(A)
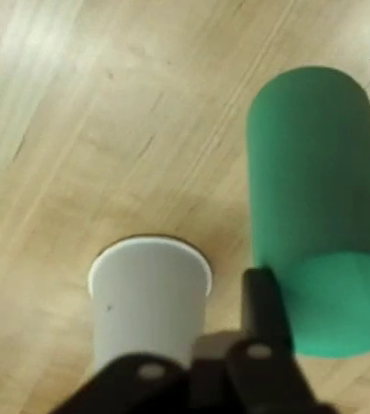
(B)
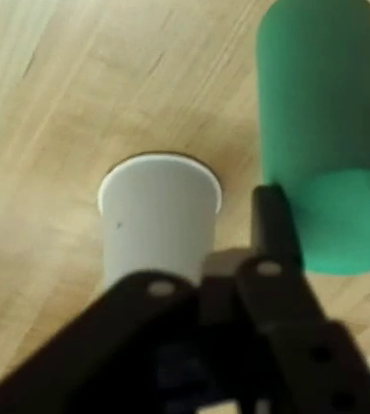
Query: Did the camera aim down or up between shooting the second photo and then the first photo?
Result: Up.
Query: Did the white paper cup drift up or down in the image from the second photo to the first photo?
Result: Down.
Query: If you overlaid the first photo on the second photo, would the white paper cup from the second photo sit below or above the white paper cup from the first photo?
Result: Above.
